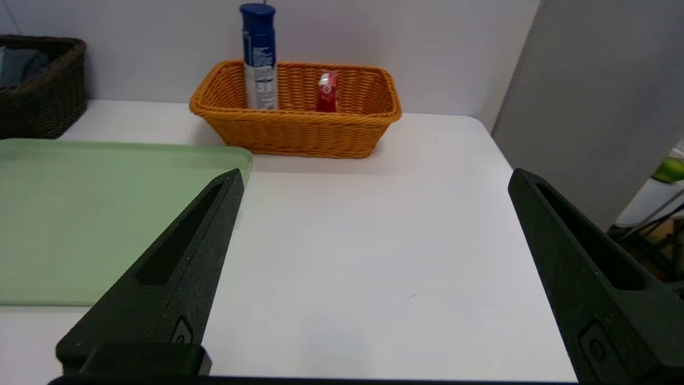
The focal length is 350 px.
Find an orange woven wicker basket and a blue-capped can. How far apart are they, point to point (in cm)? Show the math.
Orange woven wicker basket: at (293, 130), depth ≈ 48.0 cm
Blue-capped can: at (253, 46), depth ≈ 48.6 cm
Difference in the image plane ≈ 13.3 cm
Depth difference = 48.6 − 48.0 = 0.6 cm
Straight-line distance = √(difference in the image plane² + depth difference²) = √(13.3² + 0.6²) = 13.3 cm
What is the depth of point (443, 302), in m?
0.353
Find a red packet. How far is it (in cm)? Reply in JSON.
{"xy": [326, 81], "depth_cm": 50.2}
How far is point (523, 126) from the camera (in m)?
0.716
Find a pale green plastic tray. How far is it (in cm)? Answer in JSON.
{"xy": [93, 195], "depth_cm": 43.6}
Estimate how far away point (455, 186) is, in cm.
50.1
